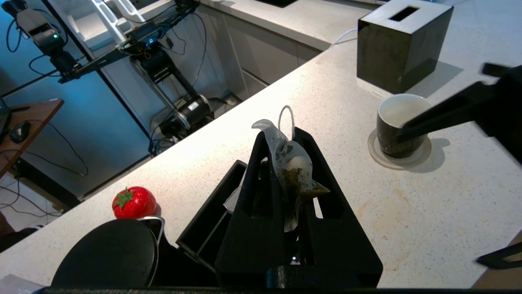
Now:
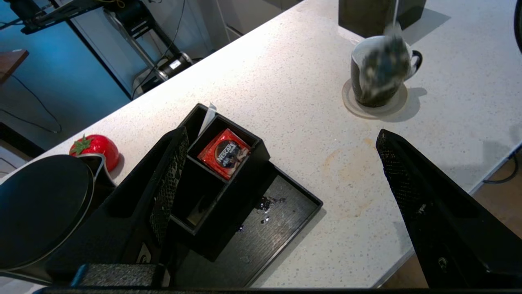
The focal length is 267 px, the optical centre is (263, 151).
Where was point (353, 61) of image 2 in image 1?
[380, 118]
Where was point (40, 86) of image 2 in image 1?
[68, 129]
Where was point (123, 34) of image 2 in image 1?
[146, 80]
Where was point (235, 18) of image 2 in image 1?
[253, 64]
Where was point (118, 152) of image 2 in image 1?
[156, 202]
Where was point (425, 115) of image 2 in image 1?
[451, 165]
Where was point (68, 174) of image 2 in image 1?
[133, 238]
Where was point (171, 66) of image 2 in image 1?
[189, 107]
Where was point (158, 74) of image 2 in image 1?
[177, 115]
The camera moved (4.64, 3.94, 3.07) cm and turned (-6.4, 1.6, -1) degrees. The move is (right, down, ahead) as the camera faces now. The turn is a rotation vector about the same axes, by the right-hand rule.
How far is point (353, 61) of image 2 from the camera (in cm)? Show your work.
In image 1: (380, 118)
Lens distortion: small
With the camera's turn undone = (380, 118) rotated by (6.4, -1.6, 1) degrees = (374, 90)
Parallax in y = 90 - 61 = 29 px
Pixels from centre = 90 - 151 = -61 px
Depth = (focal length * move down - pixels from centre * move ahead) / parallax = (267 * 3.94 - (-61) * 3.07) / 29 = (1051.98 - (-187.27)) / 29 = 1239.25 / 29 = 42.7 cm
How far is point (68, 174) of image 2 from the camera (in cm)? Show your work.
In image 1: (133, 238)
Lens distortion: small
With the camera's turn undone = (133, 238) rotated by (6.4, -1.6, 1) degrees = (126, 205)
Parallax in x = 126 - 68 = 58 px
Pixels from centre = 126 - 263 = -137 px
Depth = (focal length * move right - pixels from centre * move ahead) / parallax = (267 * 4.64 - (-137) * 3.07) / 58 = (1238.88 - (-420.59)) / 58 = 1659.47 / 58 = 28.6 cm
